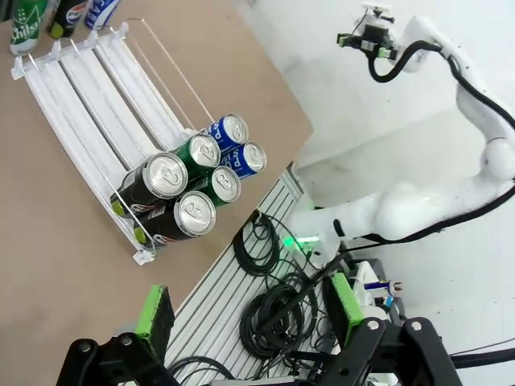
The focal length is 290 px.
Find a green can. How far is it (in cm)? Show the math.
Position in the image: (199, 153)
Endpoints: (188, 139), (210, 170)
Apparent size = √((210 - 188)² + (170 - 139)²) = 38 px
True size ≈ 5.0 cm
Depth = focal length · true size / apparent size = 290 · 5.0 / 38 = 38.2 cm
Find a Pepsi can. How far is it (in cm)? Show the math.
Position in the image: (245, 160)
Endpoints: (237, 147), (250, 174)
Apparent size = √((250 - 237)² + (174 - 147)²) = 30 px
True size ≈ 4.6 cm
Depth = focal length · true size / apparent size = 290 · 4.6 / 30 = 44.5 cm
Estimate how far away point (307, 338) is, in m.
0.851
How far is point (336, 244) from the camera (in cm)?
88.7
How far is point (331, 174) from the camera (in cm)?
201.1
